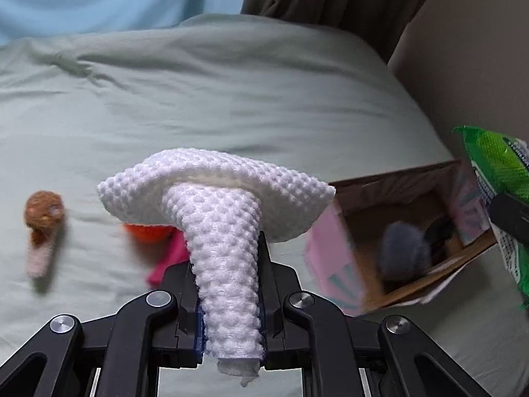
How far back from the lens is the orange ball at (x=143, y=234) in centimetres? 38.5 cm
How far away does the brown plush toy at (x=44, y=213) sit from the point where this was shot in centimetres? 36.0 cm
